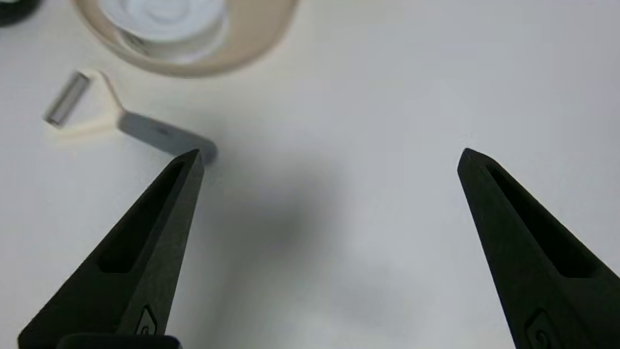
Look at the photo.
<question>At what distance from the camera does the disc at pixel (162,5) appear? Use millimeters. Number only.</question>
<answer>347</answer>
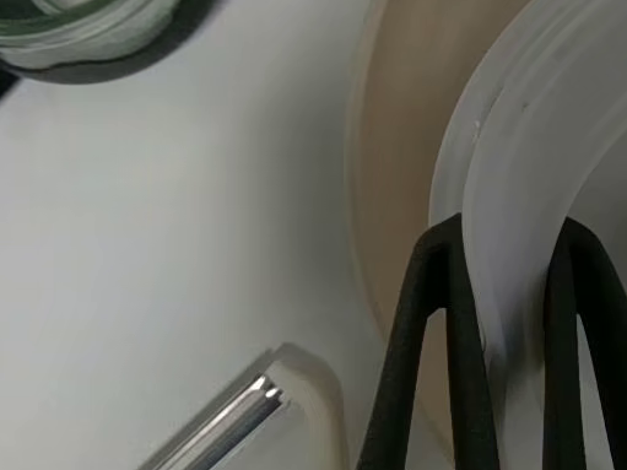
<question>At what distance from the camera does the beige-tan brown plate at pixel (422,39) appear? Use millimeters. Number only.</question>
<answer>212</answer>
